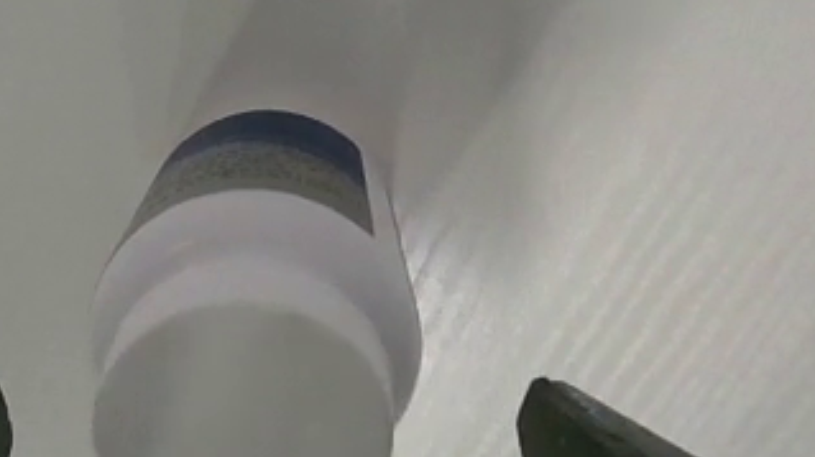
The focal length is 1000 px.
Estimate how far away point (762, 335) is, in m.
0.211
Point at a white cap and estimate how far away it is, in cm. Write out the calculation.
Pixel: (243, 409)
Endpoints: (100, 385), (391, 425)
Size in the image = √((391 - 100)² + (425 - 385)²) = 294 px
Real size ≈ 3.7 cm
Distance = focal length · real size / size in the image = 1000 · 3.7 / 294 = 12.6 cm
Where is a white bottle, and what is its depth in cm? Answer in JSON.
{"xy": [254, 307], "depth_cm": 12.1}
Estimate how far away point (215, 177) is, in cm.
15.1
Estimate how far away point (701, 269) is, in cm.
20.6
